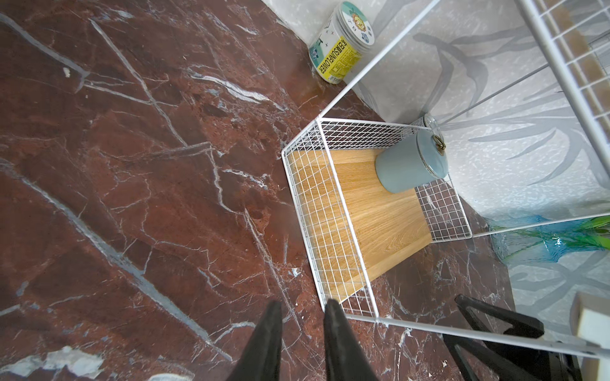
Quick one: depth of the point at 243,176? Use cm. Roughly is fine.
25 cm
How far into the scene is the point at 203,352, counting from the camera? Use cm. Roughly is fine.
18 cm
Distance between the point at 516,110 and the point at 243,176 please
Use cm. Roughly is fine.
56 cm
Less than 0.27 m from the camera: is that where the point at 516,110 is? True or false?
False
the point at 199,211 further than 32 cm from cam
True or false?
False
